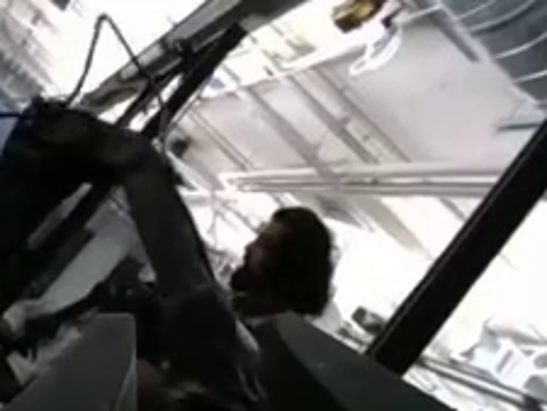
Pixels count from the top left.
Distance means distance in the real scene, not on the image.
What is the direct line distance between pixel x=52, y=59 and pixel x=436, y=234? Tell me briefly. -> Somewhere around 9 ft.
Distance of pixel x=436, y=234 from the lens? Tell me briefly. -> Pixel x=436, y=234 sits about 16 ft away.
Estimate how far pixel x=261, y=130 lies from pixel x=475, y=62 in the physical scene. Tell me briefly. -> That's roughly 6 ft.
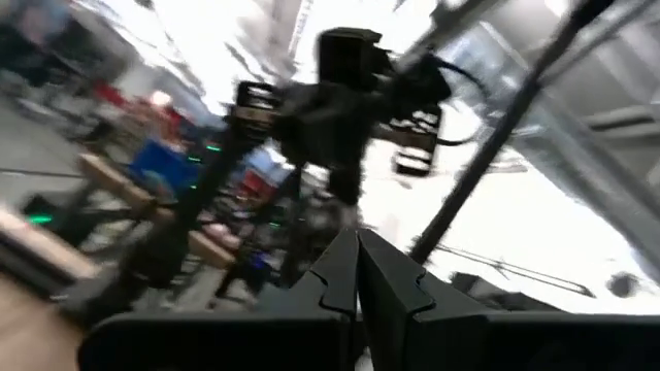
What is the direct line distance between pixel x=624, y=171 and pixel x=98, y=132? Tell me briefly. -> Somewhere around 20 ft.
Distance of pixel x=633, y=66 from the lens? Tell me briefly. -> Pixel x=633, y=66 sits about 6 ft away.
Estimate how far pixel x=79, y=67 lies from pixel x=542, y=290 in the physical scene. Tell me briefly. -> That's roughly 21 ft.
